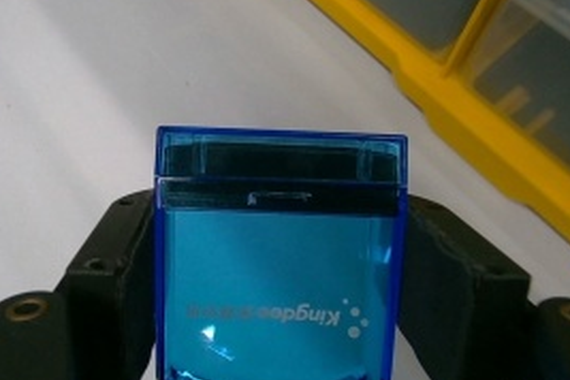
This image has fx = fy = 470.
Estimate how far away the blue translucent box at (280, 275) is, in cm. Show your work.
Actual span ~ 4.4 cm
Opposite edges: (156, 275), (398, 275)
Span in pixels = 398 - 156 = 242 px
Distance from the camera = focal length * actual span / span in pixels = 470 * 4.4 / 242 = 8.5 cm
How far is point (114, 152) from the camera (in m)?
0.248
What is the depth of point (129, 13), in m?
0.279
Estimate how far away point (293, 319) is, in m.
0.085
